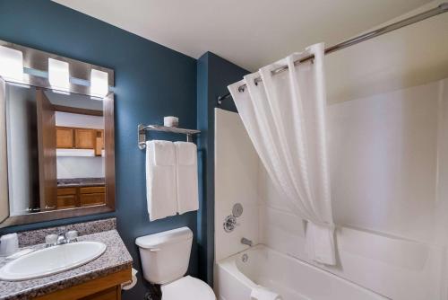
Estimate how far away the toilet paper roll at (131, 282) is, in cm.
123.8
